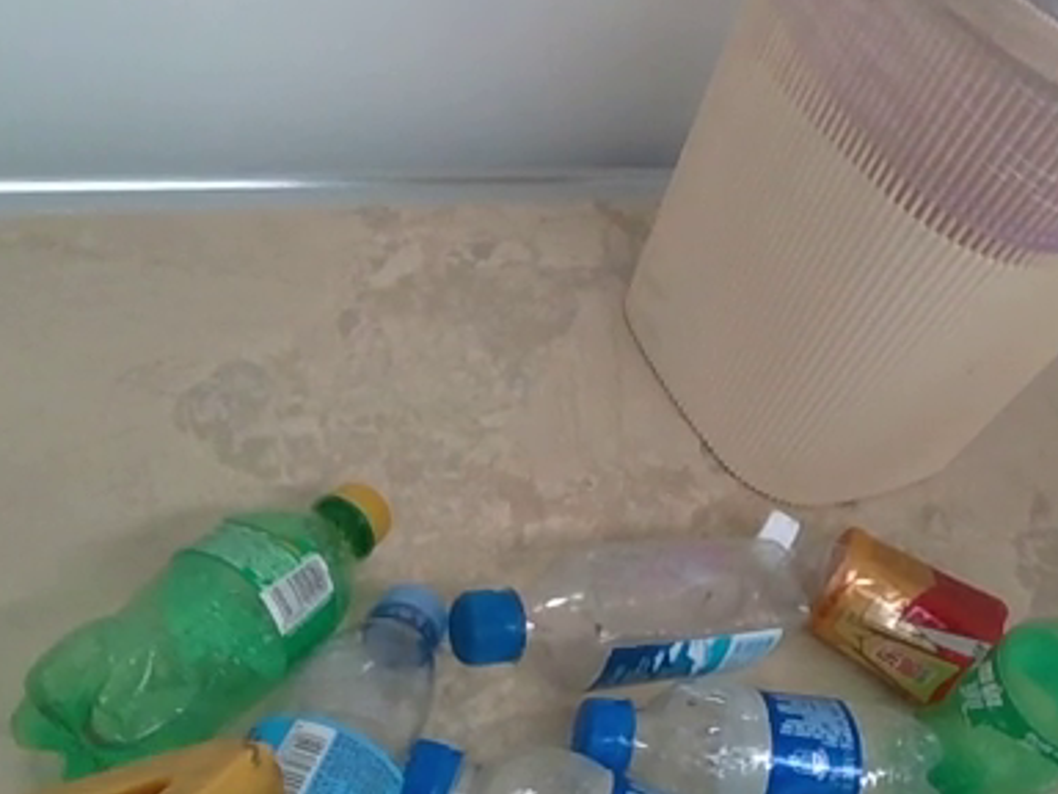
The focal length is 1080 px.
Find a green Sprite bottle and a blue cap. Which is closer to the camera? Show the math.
Green Sprite bottle: at (150, 679), depth ≈ 34.6 cm
Blue cap: at (489, 618), depth ≈ 43.4 cm
Depths: 34.6 < 43.4
Closer to the camera: green Sprite bottle
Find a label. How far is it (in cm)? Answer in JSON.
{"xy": [811, 784], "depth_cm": 43.2}
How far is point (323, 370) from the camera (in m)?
0.547
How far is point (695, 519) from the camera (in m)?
0.579
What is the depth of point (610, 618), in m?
0.446
